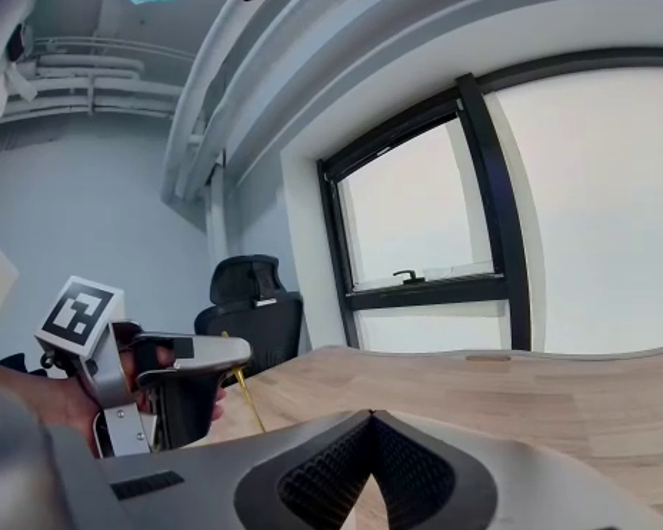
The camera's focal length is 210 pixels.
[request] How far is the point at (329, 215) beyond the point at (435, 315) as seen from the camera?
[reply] 38.5 cm.
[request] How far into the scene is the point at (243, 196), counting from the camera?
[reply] 157.0 cm.
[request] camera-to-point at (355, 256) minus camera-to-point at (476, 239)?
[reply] 48.5 cm.
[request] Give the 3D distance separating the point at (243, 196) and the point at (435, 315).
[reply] 149.0 cm.
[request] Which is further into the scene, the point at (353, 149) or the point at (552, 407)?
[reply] The point at (353, 149).
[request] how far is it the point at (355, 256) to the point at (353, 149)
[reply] 59.4 cm.
